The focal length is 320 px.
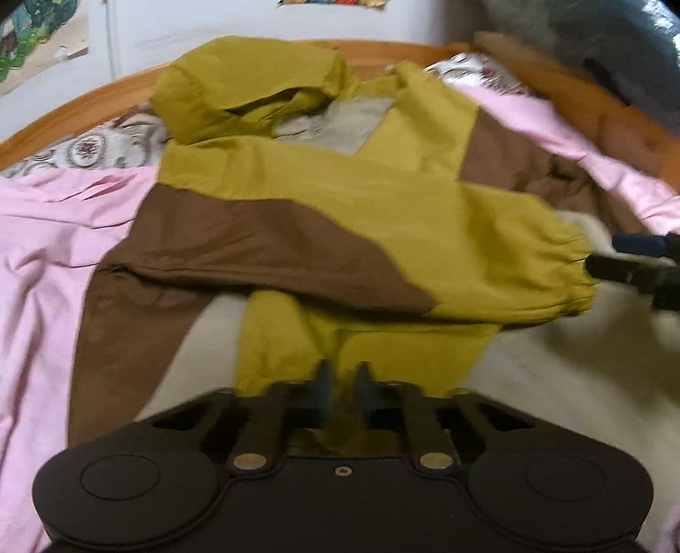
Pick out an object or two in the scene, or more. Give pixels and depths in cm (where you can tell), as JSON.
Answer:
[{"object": "patterned pillow", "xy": [94, 149], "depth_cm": 29.7}, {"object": "pink sheet", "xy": [47, 255]}]

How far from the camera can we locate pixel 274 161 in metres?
0.28

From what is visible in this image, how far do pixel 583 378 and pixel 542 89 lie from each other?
0.59 meters

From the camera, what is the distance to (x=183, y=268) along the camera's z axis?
0.22m

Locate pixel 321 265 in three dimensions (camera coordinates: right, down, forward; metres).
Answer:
(-0.015, -0.019, 0.214)

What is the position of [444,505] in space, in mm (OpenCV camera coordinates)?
(19, 39, 47)

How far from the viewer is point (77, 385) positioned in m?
0.14

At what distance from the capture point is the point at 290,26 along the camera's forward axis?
1.402 feet

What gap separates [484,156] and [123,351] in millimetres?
406

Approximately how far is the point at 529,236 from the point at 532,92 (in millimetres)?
452

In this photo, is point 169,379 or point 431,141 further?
point 431,141

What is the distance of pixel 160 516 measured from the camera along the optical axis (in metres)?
0.04

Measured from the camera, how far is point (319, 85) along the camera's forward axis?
383 millimetres

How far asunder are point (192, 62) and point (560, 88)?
2.066ft

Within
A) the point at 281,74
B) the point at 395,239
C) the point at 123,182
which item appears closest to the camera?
the point at 395,239

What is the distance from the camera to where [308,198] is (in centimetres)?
25.9

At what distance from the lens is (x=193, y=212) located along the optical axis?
25.9 cm
